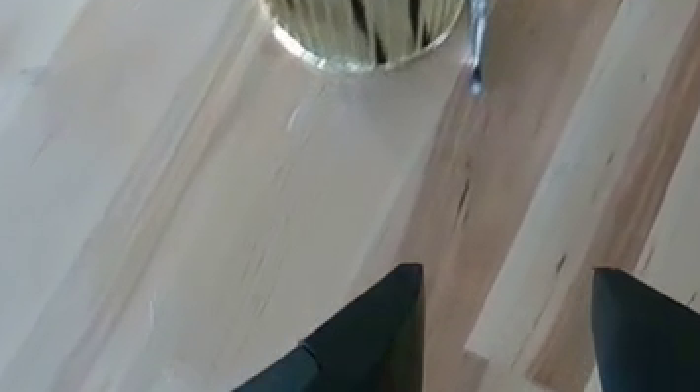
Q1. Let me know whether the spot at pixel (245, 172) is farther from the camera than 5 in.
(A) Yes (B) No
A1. A

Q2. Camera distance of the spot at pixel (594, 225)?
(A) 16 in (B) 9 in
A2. B

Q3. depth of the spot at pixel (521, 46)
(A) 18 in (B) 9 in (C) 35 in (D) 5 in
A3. B

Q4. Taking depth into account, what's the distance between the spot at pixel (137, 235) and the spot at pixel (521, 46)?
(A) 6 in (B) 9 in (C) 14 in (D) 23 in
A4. A

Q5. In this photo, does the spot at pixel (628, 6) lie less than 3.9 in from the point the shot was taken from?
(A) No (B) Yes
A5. A

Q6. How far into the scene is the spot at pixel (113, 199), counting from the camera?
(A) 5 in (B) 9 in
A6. B

